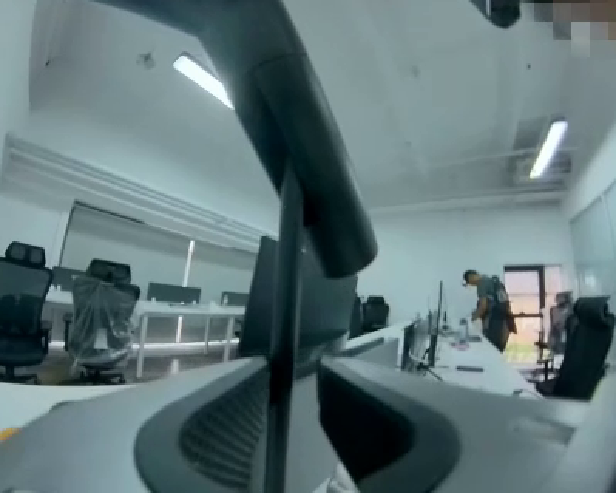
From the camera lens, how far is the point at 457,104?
2587 mm

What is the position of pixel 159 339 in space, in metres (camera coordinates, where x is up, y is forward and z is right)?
(-1.350, 2.835, -2.123)

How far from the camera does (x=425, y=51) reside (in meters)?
1.972

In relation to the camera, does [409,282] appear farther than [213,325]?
Yes

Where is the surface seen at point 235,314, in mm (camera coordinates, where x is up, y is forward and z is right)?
(-929, 2987, -978)

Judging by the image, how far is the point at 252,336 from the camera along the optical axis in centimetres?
42.3

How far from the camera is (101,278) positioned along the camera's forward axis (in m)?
1.330

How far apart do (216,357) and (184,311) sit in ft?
3.881

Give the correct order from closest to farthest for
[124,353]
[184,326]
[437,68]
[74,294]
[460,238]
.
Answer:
[74,294], [124,353], [437,68], [184,326], [460,238]

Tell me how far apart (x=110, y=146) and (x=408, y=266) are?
5.260m

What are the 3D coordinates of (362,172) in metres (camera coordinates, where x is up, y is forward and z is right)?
(1.410, 4.312, 1.038)

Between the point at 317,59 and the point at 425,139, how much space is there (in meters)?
2.091

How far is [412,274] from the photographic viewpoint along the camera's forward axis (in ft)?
14.319

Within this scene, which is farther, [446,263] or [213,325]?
[446,263]

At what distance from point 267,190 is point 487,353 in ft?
14.386

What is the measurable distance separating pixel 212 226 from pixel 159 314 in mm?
1886

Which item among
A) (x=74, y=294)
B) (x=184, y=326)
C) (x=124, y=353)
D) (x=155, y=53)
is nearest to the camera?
(x=74, y=294)

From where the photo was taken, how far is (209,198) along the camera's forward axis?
3.600 meters

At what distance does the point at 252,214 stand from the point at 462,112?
381.5 cm

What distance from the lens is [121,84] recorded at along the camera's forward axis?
2.087m

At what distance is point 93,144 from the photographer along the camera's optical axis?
6.733 feet

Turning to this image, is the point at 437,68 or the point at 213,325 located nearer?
the point at 437,68

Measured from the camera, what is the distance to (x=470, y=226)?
156.95 inches
